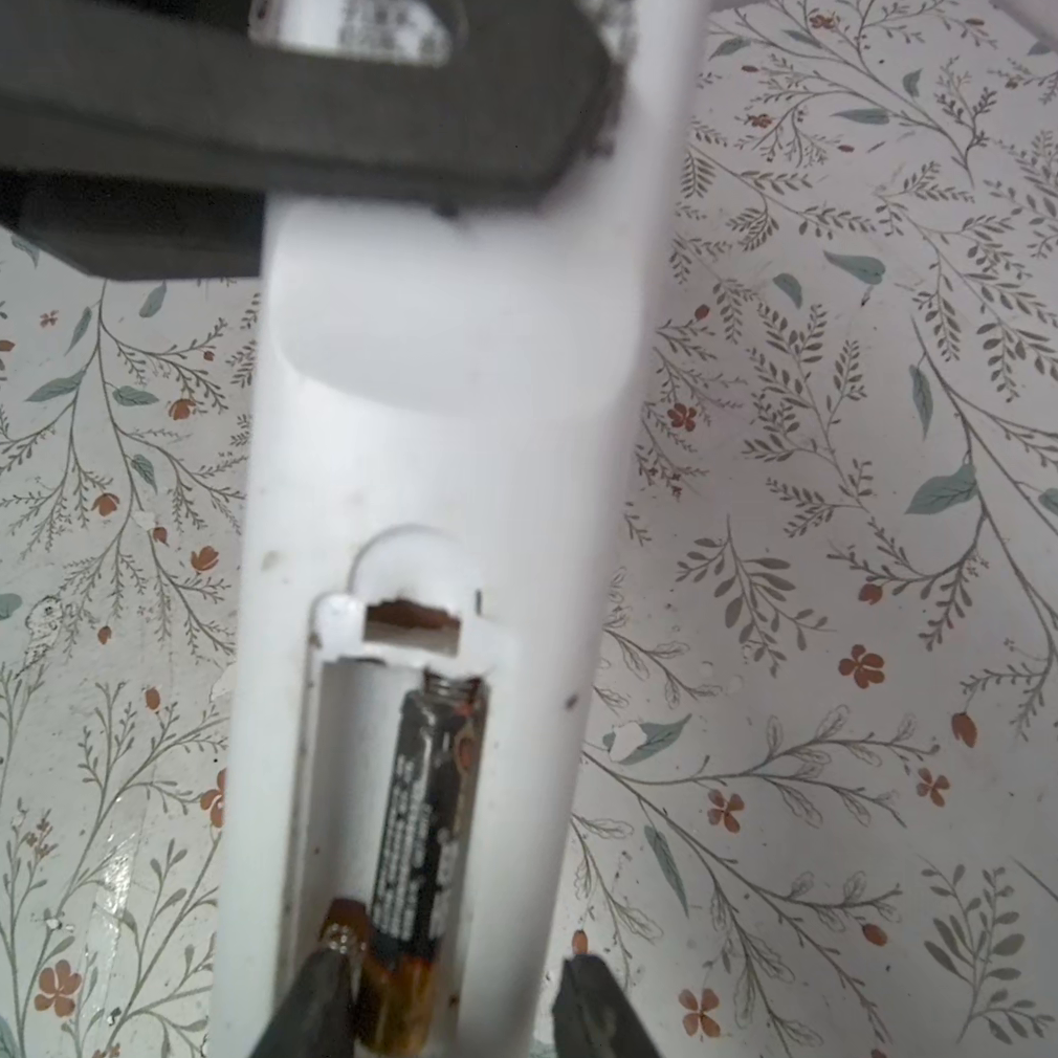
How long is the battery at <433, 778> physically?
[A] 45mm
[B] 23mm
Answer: A
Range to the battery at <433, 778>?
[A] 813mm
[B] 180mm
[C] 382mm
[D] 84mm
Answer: D
